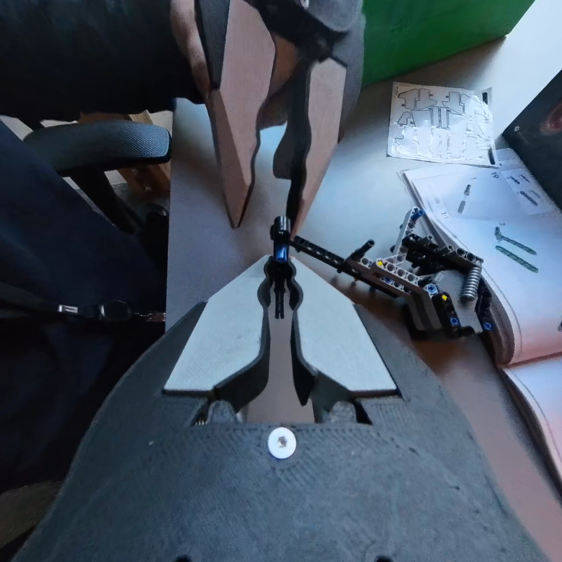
foreground pick, the spot at column 294, row 136 vs the spot at column 238, row 94	the spot at column 238, row 94
distance from the spot at column 294, row 136 to the spot at column 170, row 383	15.5 centimetres
Euclidean the spot at column 126, row 337–the spot at column 504, row 363	36.3 centimetres
the spot at column 126, row 337 z distance from camera	27.6 centimetres
the spot at column 22, row 194 minus the spot at column 504, row 363 depth	3.5 centimetres
the spot at column 170, row 383 depth	6.5 centimetres
Euclidean distance the spot at column 210, row 41 to the spot at column 238, row 94	2.2 centimetres
